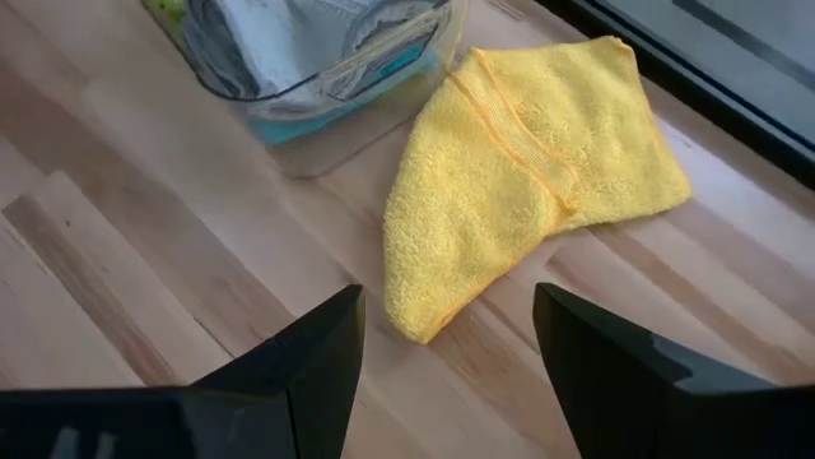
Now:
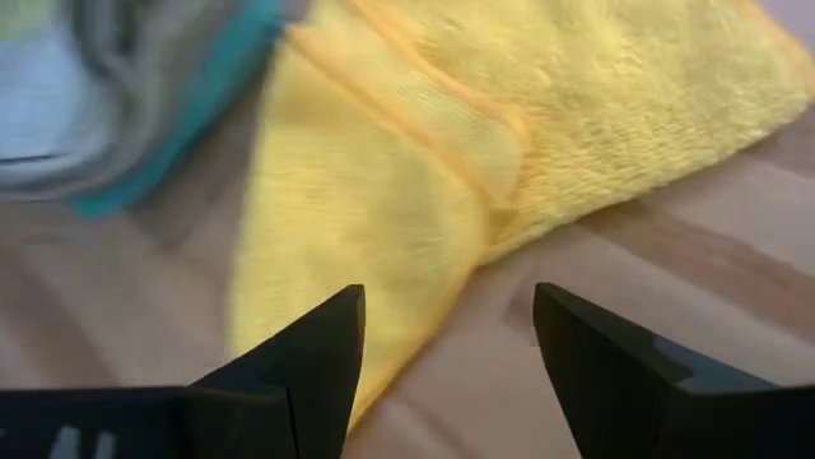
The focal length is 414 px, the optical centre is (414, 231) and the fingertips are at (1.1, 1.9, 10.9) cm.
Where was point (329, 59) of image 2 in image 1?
[475, 100]
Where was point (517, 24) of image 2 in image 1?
[571, 121]
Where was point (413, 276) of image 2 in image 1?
[516, 231]
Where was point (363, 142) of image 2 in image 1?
[486, 154]
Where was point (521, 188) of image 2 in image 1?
[570, 202]
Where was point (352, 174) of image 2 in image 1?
[477, 170]
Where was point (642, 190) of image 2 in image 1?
[621, 218]
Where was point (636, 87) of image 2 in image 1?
[624, 172]
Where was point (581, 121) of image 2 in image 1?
[598, 180]
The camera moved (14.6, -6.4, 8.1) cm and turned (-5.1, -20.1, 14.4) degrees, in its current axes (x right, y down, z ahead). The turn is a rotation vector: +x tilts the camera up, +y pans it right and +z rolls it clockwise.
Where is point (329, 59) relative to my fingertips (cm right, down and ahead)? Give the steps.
Match in image 1: (475, 100)
Lens distortion: small
With the camera's turn undone = (475, 100) rotated by (5.1, 20.1, -14.4) degrees = (595, 8)
Parallax in x = 595 - 329 = 266 px
Pixels from centre = 595 - 414 = 181 px
Depth = (focal length × move right - pixels from centre × move ahead) / parallax = (414 × 14.6 - 181 × 8.1) / 266 = (6044.4 - 1466.1) / 266 = 4578.3 / 266 = 17.2 cm
Right of the camera = (x - centre x) × depth / focal length = (329 - 414) × 17.2 / 414 = -3.5 cm
Down from the camera = (y - centre y) × depth / focal length = (59 - 231) × 17.2 / 414 = -7.1 cm
Offset = (right, down, depth) - fingertips = (-3.5, -7.1, 17.2) - (1.1, 1.9, 10.9) = (-4.6, -9.0, 6.3) cm
Between the fingers? no
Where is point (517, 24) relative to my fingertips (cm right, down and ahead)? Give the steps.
Match in image 1: (571, 121)
Lens distortion: small
With the camera's turn undone = (571, 121) rotated by (5.1, 20.1, -14.4) degrees = (730, -16)
Parallax in x = 730 - 517 = 213 px
Pixels from centre = 730 - 414 = 316 px
Depth = (focal length × move right - pixels from centre × move ahead) / parallax = (414 × 14.6 - 316 × 8.1) / 213 = (6044.4 - 2559.6) / 213 = 3484.8 / 213 = 16.4 cm
Right of the camera = (x - centre x) × depth / focal length = (517 - 414) × 16.4 / 414 = 4.1 cm
Down from the camera = (y - centre y) × depth / focal length = (24 - 231) × 16.4 / 414 = -8.2 cm
Offset = (right, down, depth) - fingertips = (4.1, -8.2, 16.4) - (1.1, 1.9, 10.9) = (3.0, -10.1, 5.5) cm
Between the fingers? no
